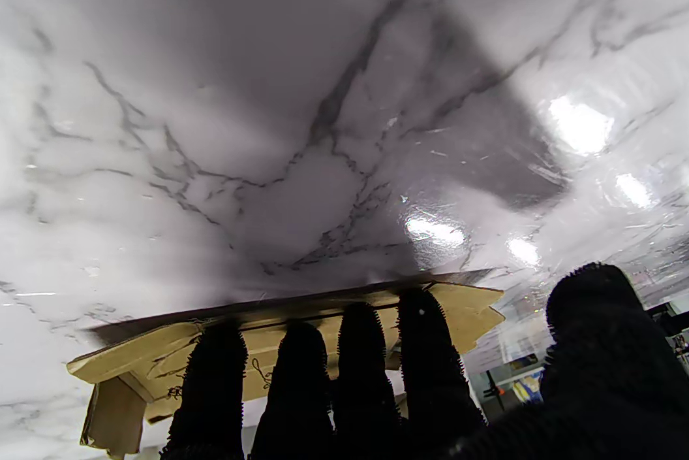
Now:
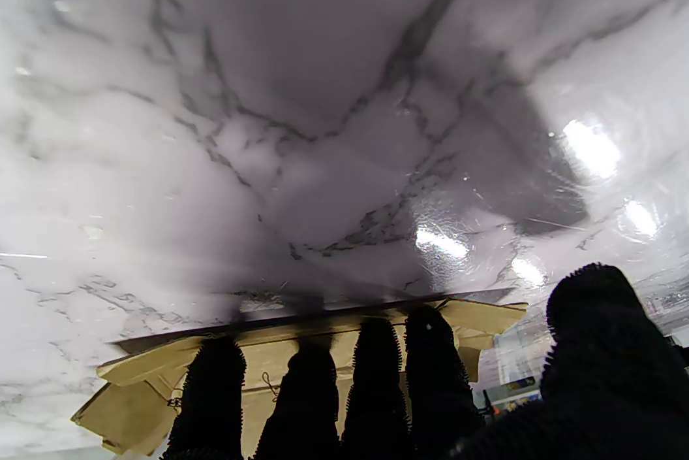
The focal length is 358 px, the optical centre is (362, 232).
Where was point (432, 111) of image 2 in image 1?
[358, 155]
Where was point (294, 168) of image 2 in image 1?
[253, 207]
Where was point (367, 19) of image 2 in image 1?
[288, 103]
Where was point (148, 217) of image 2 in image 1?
[137, 255]
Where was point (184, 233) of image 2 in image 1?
[169, 264]
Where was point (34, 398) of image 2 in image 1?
[51, 412]
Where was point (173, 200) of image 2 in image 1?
[156, 241]
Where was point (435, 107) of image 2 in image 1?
[360, 152]
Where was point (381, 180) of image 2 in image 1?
[329, 207]
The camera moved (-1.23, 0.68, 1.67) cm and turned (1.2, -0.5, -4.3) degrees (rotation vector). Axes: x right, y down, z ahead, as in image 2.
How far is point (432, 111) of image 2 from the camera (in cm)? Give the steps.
Match in image 1: (358, 155)
Lens distortion: small
Without the rotation = (358, 155) rotated by (-1.2, 0.5, 4.3) degrees = (367, 163)
Shift in x = 367 - 432 = -65 px
Pixels from centre = 367 - 362 = 5 px
Depth = (focal length · move right - pixels from centre · move ahead) / shift = (358 · (-1.23) - 5 · 1.67) / (-65) = (-440.34 - 8.35) / (-65) = -448.69 / (-65) = 6.9 cm
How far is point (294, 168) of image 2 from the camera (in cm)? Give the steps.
Match in image 1: (253, 207)
Lens distortion: small
Without the rotation = (253, 207) rotated by (-1.2, 0.5, 4.3) degrees = (258, 207)
Shift in y = 207 - 168 = 39 px
Pixels from centre = 207 - 232 = -25 px
Depth = (focal length · move down - pixels from centre · move ahead) / shift = (358 · 0.68 - (-25) · 1.67) / 39 = (243.44 - (-41.75)) / 39 = 285.19 / 39 = 7.3 cm
